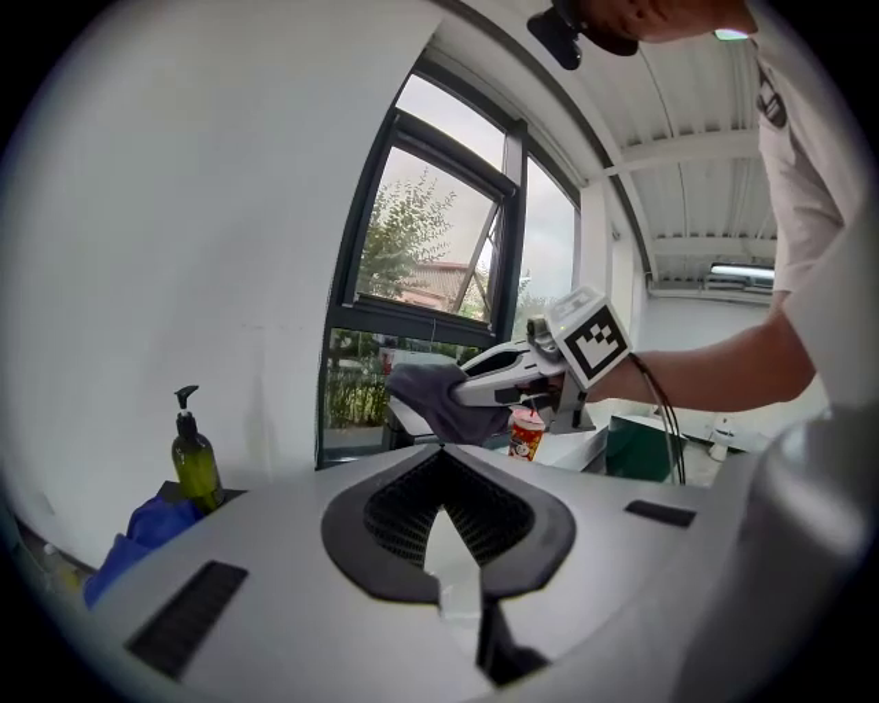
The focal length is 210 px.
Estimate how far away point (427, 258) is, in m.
0.835
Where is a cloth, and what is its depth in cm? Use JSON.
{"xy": [431, 392], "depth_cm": 23.2}
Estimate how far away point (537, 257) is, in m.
1.293
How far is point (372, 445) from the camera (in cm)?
88.6
